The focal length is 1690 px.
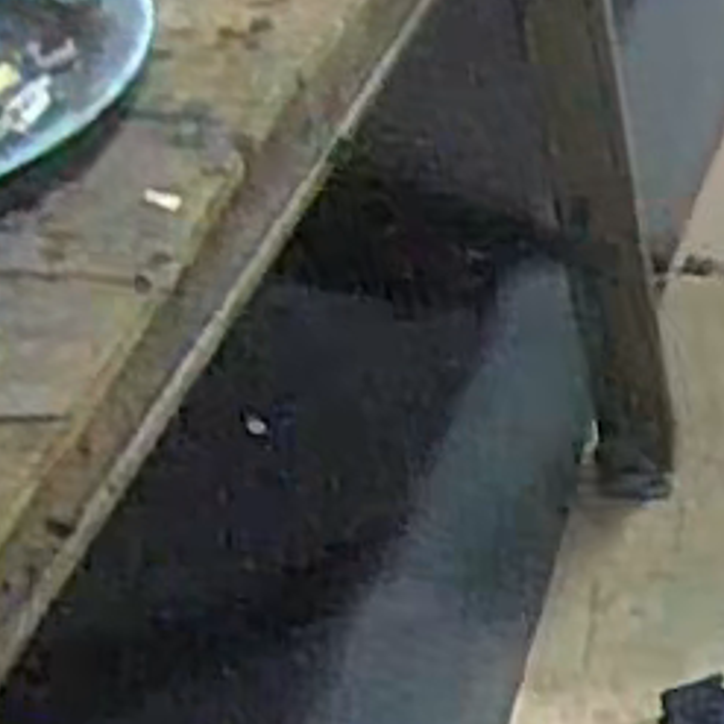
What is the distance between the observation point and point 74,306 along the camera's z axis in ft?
2.455

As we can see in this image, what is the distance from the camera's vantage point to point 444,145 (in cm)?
158.1

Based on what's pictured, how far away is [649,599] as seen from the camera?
156.2 cm

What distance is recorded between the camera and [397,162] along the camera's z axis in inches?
62.80

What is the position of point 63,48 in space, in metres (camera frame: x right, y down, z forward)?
(-0.150, -0.159, 0.871)

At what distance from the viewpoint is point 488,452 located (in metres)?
1.679

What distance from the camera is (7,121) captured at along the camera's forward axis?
85.1cm

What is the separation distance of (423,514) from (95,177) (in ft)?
3.041

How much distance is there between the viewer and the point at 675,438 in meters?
1.687

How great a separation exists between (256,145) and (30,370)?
160 millimetres

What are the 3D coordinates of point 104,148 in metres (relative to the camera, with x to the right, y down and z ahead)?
(-0.122, -0.102, 0.823)

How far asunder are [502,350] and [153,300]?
0.950 metres

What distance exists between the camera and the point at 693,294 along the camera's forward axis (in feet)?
6.054

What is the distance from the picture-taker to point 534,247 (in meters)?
1.650

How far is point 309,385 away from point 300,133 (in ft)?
2.800

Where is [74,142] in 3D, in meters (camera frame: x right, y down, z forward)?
(-0.135, -0.104, 0.816)

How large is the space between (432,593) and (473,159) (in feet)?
1.422
